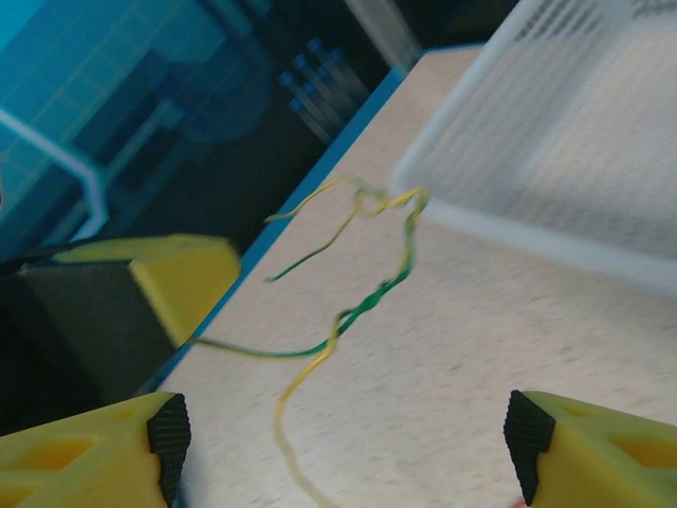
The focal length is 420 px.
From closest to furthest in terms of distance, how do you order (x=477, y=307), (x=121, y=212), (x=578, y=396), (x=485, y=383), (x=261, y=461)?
(x=578, y=396) → (x=485, y=383) → (x=477, y=307) → (x=261, y=461) → (x=121, y=212)

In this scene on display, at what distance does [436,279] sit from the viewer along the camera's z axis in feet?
1.35

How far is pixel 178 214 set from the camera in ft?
2.13

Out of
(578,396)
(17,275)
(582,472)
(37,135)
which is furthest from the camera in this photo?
(37,135)

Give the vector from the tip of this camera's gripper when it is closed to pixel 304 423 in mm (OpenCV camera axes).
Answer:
(-38, 132, 324)

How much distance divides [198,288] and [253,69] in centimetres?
58.2

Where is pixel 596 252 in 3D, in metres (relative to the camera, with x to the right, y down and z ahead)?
(0.135, -0.003, 0.217)

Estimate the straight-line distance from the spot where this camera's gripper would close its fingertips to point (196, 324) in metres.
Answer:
0.08

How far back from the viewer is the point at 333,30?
2.250ft

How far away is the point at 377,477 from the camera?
1.104 ft

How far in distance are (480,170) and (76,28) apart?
1.731 feet

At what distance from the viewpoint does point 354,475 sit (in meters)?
0.35

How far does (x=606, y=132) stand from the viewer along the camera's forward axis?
0.37m

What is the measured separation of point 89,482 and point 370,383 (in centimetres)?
34.9

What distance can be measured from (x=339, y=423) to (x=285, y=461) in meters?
0.07

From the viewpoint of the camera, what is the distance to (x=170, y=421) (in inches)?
3.44

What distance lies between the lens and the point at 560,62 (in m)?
0.41

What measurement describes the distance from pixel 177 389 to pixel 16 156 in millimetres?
377

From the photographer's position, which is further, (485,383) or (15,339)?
(485,383)

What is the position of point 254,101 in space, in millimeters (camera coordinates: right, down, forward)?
(-136, -250, 656)

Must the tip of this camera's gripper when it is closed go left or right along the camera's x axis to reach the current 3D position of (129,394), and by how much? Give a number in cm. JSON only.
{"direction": "left", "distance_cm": 7.7}

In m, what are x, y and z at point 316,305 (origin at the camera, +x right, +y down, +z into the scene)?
(-0.028, 0.057, 0.507)

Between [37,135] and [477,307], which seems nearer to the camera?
[477,307]

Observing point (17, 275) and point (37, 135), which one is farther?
point (37, 135)

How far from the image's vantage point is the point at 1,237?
1.780 feet

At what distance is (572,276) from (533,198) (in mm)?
92

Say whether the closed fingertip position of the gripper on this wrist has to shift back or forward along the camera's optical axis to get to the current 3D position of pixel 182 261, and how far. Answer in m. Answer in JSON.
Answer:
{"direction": "forward", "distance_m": 0.055}
